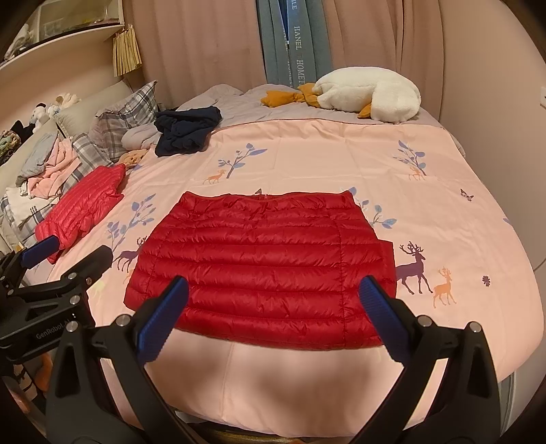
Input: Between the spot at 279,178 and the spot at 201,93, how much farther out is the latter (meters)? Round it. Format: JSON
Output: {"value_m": 0.78}
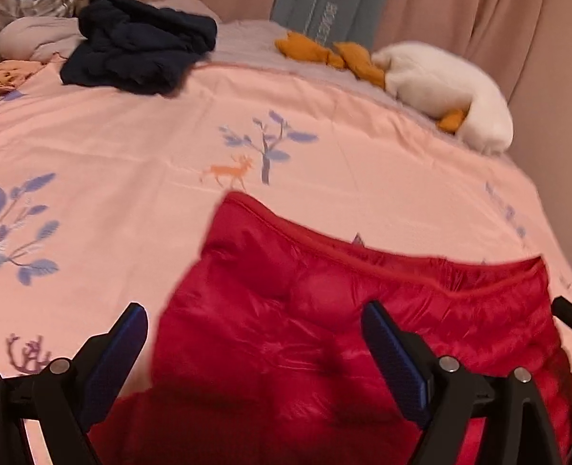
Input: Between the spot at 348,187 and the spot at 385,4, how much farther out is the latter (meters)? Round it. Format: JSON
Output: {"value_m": 0.52}
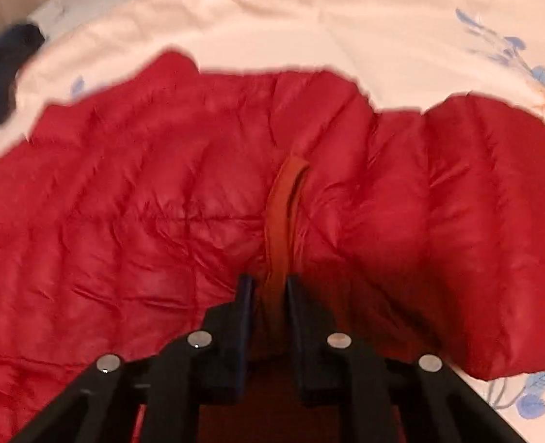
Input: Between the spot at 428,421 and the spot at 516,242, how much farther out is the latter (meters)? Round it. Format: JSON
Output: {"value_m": 0.04}
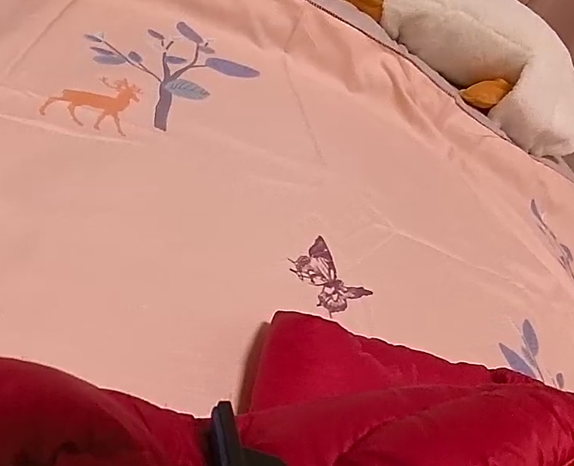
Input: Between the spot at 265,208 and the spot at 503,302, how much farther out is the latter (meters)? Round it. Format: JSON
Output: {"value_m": 0.10}
